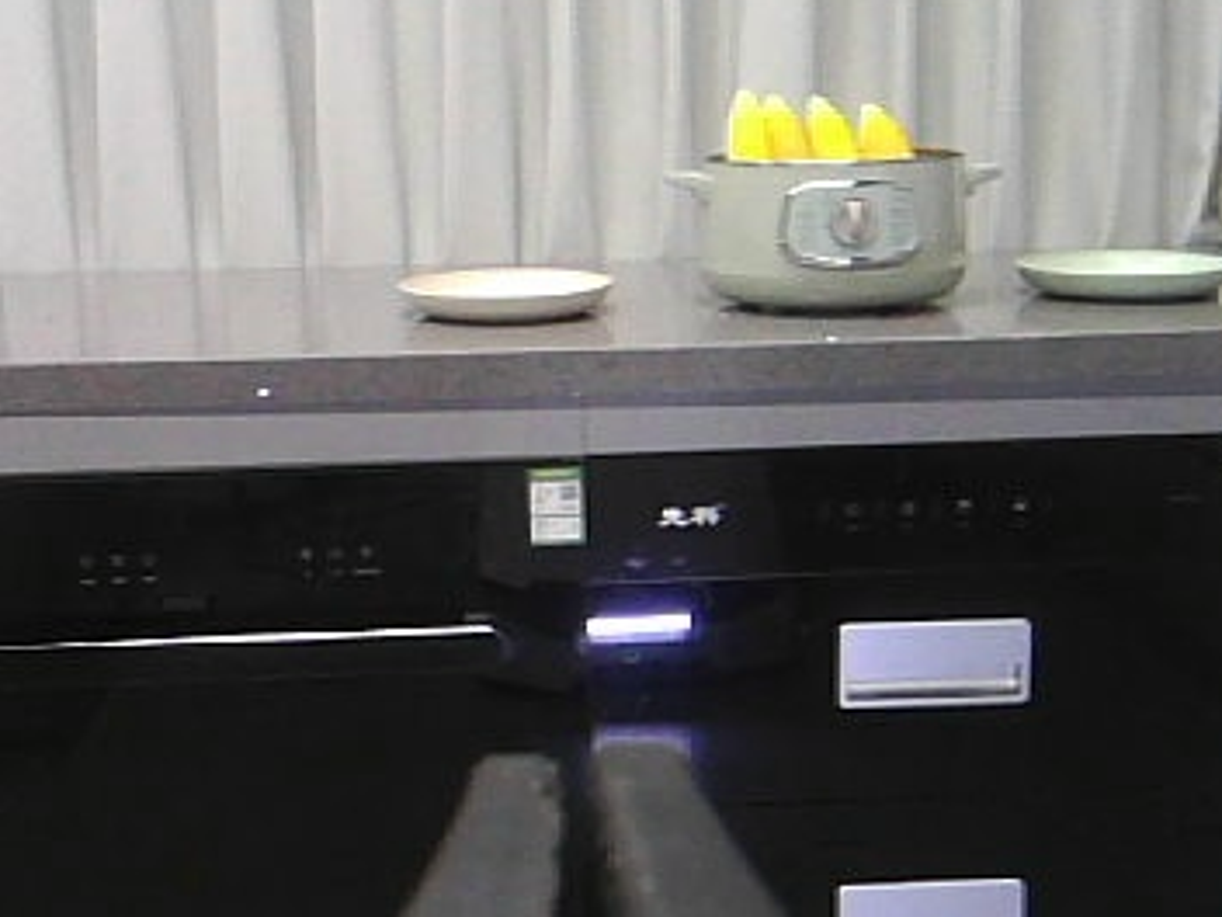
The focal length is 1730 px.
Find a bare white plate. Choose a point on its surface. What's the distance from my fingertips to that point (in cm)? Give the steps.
Where the fingertips would meet: pixel (570, 866), depth ≈ 12.0 cm
Bare white plate: pixel (505, 290), depth ≈ 162.0 cm
Ahead = object depth − fingertip depth = 162.0 − 12.0 = 150.0 cm
Right of the fingertips ≈ -5.8 cm
Down from the fingertips ≈ -16.5 cm
Total distance = √(ahead² + right² + down²) = √(150.0² + (-5.8)² + (-16.5)²) = 151.0 cm
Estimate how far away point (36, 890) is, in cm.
143.3
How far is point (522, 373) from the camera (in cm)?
136.5
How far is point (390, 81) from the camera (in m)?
1.930
